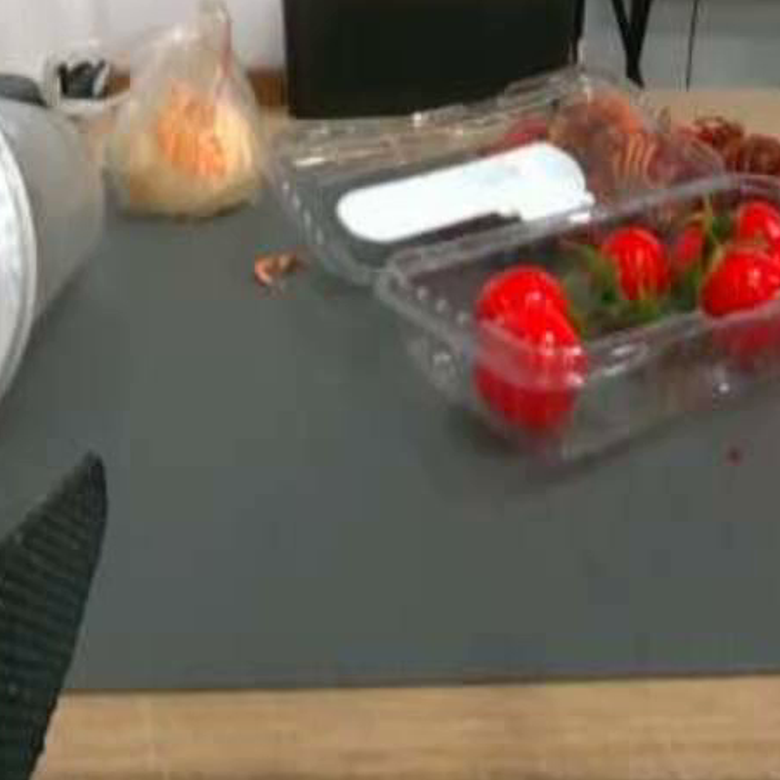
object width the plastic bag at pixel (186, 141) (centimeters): 7.0
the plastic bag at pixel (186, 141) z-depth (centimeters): 44.1
